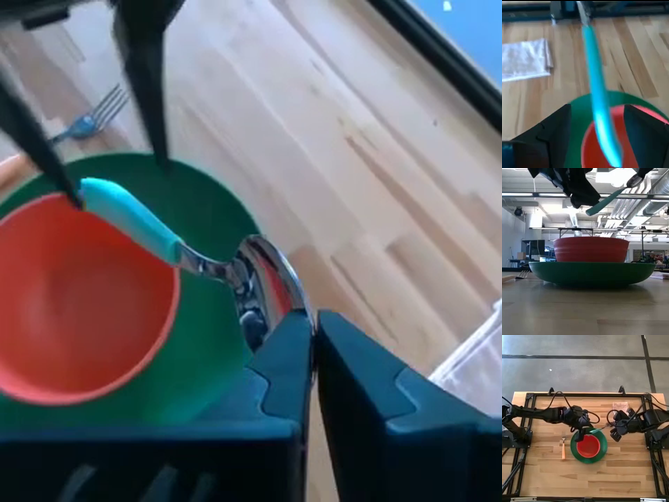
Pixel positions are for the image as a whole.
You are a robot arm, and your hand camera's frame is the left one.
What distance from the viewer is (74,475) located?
37 mm

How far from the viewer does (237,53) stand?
19.42 inches

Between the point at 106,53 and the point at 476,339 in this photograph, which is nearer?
the point at 476,339

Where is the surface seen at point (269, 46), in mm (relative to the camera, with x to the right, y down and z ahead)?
(21, -225, 497)

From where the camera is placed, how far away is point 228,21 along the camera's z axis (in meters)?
0.509

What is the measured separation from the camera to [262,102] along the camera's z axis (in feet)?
1.543

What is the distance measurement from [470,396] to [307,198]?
0.223 m

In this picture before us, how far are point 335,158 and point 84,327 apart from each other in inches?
10.92

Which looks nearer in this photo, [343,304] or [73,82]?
[343,304]

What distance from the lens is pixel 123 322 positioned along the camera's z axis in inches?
14.60

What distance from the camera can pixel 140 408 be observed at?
35.6cm

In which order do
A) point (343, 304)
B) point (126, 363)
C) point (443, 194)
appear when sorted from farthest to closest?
1. point (443, 194)
2. point (343, 304)
3. point (126, 363)

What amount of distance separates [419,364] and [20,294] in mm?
328

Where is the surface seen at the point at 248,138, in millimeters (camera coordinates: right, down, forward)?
(-1, -112, 455)

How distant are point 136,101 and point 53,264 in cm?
21.7

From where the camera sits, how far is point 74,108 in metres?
0.466

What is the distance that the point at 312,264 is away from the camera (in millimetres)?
409
